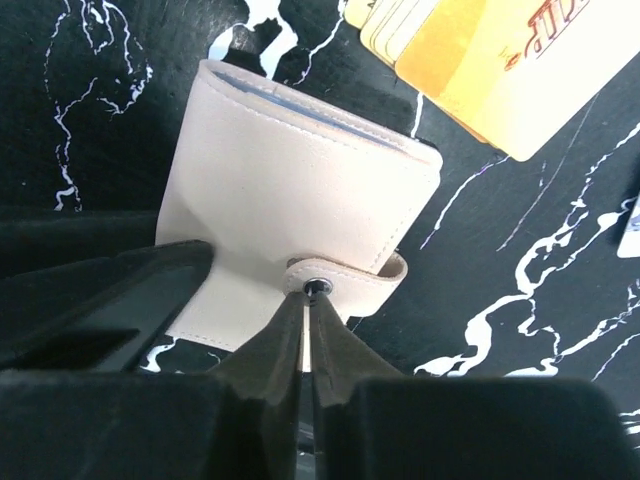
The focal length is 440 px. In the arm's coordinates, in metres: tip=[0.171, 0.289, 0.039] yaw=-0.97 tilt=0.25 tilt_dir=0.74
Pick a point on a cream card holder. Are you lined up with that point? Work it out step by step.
Cream card holder: pixel (302, 185)
Where the gripper would land: (307, 257)
Offset right in the picture ≈ -0.001 m
Offset up in the picture ≈ 0.039 m
Picture right, in the arm's axes = (cos(yaw), sin(yaw)) = (cos(-0.97), sin(-0.97)) = (0.565, -0.825)
Picture up, in the arm's axes = (-sin(yaw), cos(yaw)) = (0.825, 0.565)
Move = offset right × picture right + offset up × picture up = -0.001 × (0.565, -0.825) + 0.039 × (0.825, 0.565) = (0.032, 0.023) m
New position = tip + move = (0.171, 0.289) + (0.032, 0.023) = (0.203, 0.312) m
Length of the move = √(0.032² + 0.023²) = 0.039 m
Lined up (within 0.02 m)? 0.039 ≥ 0.02, so no
